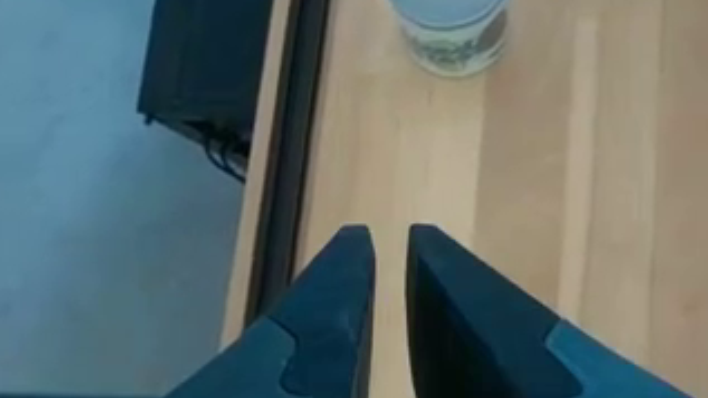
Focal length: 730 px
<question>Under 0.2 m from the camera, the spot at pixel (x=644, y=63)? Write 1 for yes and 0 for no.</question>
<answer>0</answer>
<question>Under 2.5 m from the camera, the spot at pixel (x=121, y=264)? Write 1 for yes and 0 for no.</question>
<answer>1</answer>
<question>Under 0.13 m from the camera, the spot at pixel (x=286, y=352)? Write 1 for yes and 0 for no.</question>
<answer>1</answer>
